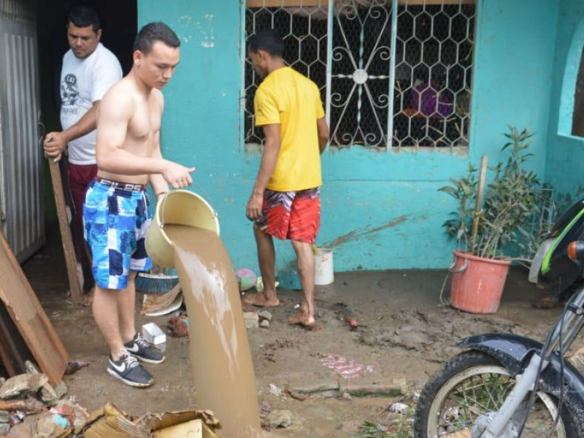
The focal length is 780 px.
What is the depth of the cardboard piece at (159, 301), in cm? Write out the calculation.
Opposite edges: (140, 312), (183, 297)
Physical span ≈ 31.7 cm
Span in pixels = √((183 − 140)² + (312 − 297)²) = 46 px
Distance from the camera = focal length × physical span ÷ span in pixels = 780 × 31.7 ÷ 46 = 537.5 cm
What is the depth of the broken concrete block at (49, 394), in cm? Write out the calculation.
Opposite edges: (41, 387), (55, 402)
Physical span ≈ 10.3 cm
Span in pixels = √((55 − 41)² + (402 − 387)²) = 21 px
Distance from the camera = focal length × physical span ÷ span in pixels = 780 × 10.3 ÷ 21 = 382.6 cm
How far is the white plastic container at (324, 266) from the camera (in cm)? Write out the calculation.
Opposite edges: (323, 247), (323, 286)
Physical span ≈ 28.8 cm
Span in pixels = 286 − 247 = 39 px
Distance from the camera = focal length × physical span ÷ span in pixels = 780 × 28.8 ÷ 39 = 576.0 cm
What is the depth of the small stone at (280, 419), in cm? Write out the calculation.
Opposite edges: (264, 419), (293, 419)
Physical span ≈ 14.4 cm
Span in pixels = 293 − 264 = 29 px
Distance from the camera = focal length × physical span ÷ span in pixels = 780 × 14.4 ÷ 29 = 387.3 cm
